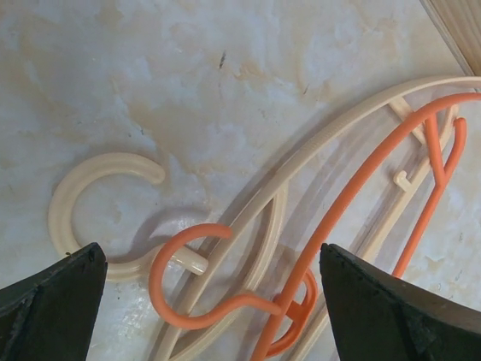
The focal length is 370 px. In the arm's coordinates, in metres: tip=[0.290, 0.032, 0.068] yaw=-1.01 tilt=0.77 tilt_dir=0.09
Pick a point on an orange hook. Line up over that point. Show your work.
Orange hook: at (187, 322)
Spot straight below the gripper: (169, 222)
Gap right in the picture: about 0.005 m
Gap up in the picture: about -0.054 m
Picture right, in the arm's axes = (cos(yaw), sin(yaw)) = (cos(-1.01), sin(-1.01)) = (0.532, -0.847)
Picture up, in the arm's axes = (-sin(yaw), cos(yaw)) = (0.847, 0.532)
Move = gap right * picture right + gap up * picture up = 0.005 * (0.532, -0.847) + (-0.054) * (0.847, 0.532) = (-0.043, -0.033) m
Target = tip + move = (0.290, 0.032) + (-0.043, -0.033) = (0.247, -0.001) m
Length of the move = sqrt((-0.043)^2 + (-0.033)^2) = 0.054 m
Lined up already (within 0.02 m)? 0.054 >= 0.02, so no
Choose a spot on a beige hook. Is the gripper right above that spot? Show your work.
Beige hook: at (74, 183)
Spot straight below the gripper: (169, 222)
Gap right in the picture: about -0.047 m
Gap up in the picture: about 0.023 m
Picture right, in the arm's axes = (cos(yaw), sin(yaw)) = (cos(-1.01), sin(-1.01)) = (0.532, -0.847)
Picture up, in the arm's axes = (-sin(yaw), cos(yaw)) = (0.847, 0.532)
Move = gap right * picture right + gap up * picture up = -0.047 * (0.532, -0.847) + 0.023 * (0.847, 0.532) = (-0.006, 0.052) m
Target = tip + move = (0.290, 0.032) + (-0.006, 0.052) = (0.284, 0.084) m
Length of the move = sqrt((-0.006)^2 + 0.052^2) = 0.052 m
Lined up (within 0.02 m)? 0.052 >= 0.02, so no
